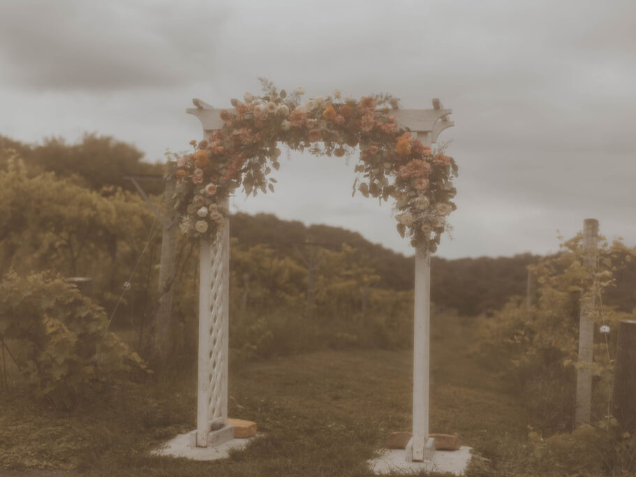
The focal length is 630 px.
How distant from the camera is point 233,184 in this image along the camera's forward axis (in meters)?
5.34

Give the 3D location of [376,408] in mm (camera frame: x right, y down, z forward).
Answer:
(698, 2028, 7522)

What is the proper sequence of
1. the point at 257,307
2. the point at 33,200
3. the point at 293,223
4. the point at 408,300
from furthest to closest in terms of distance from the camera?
the point at 293,223 > the point at 408,300 > the point at 257,307 > the point at 33,200

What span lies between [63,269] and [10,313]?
7.40 metres

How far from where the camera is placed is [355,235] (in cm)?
2758

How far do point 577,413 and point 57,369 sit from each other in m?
5.06

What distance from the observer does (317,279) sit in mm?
16110

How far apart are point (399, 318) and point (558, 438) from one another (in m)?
12.8

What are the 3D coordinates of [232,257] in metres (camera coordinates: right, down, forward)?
(-2.05, 0.45, 15.19)

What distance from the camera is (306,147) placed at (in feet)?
17.0

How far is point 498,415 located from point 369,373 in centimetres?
320

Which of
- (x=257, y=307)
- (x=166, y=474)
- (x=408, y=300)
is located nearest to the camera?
(x=166, y=474)

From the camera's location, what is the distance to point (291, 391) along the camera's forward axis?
8115mm

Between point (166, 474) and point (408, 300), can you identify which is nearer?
point (166, 474)

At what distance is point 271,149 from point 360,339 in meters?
10.1

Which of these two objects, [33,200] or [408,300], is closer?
[33,200]

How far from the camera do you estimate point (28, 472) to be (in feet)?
15.5

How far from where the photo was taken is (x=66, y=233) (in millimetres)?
12591

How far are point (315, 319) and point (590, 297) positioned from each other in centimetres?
884

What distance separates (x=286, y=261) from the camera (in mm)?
16056

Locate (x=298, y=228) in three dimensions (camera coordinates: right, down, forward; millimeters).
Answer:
(-777, -388, 25041)

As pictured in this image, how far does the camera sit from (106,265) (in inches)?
538

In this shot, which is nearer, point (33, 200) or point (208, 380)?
point (208, 380)
